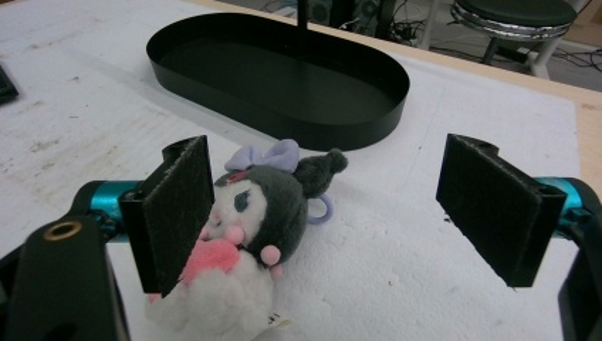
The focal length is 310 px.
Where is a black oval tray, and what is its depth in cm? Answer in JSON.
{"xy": [317, 91], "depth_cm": 32.9}
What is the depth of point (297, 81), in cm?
34.2
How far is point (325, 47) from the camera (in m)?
0.364
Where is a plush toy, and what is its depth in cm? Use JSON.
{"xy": [216, 307], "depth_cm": 12.3}
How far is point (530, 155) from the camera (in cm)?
26.6
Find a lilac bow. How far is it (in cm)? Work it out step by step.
Pixel: (281, 158)
Edge pixels: (233, 154), (299, 156)
Size in the image = sqrt((299 - 233)**2 + (156 - 154)**2) = 66 px
True size ~ 4.3 cm
Depth = focal length * true size / size in the image = 310 * 4.3 / 66 = 20.2 cm
